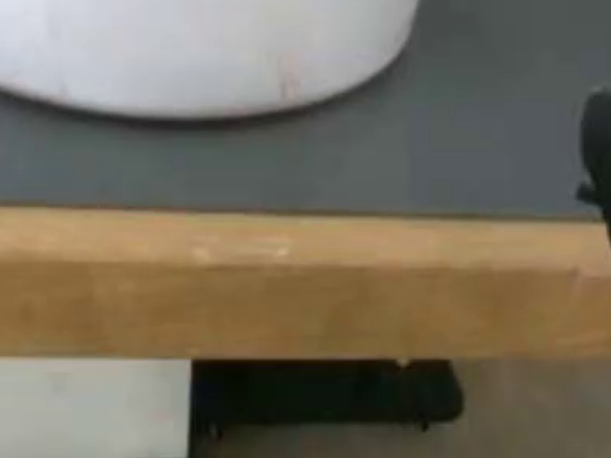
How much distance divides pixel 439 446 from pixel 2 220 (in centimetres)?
115.4

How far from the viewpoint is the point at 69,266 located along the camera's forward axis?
6.98 inches

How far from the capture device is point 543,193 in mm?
226

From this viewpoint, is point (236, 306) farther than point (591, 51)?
No

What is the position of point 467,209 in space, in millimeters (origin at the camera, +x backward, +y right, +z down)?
(-215, 43, -5)

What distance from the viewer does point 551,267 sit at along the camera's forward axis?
205mm

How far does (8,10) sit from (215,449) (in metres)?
1.031

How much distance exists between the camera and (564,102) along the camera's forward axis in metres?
0.271

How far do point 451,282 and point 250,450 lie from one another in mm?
1037

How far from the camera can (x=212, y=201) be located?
0.200 metres

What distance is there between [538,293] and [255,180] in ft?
0.249

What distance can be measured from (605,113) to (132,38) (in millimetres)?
127

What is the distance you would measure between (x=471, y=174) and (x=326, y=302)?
5.9cm

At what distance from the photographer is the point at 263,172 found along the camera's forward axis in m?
0.213

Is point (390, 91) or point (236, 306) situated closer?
point (236, 306)

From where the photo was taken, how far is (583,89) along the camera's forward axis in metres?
0.280

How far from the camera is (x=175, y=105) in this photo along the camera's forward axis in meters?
0.218

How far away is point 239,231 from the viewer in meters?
0.194

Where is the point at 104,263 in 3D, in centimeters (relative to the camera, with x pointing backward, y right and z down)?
(-17.9, -4.7, 0.6)

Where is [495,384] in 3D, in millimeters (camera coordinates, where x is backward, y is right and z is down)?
(-1399, 322, 195)
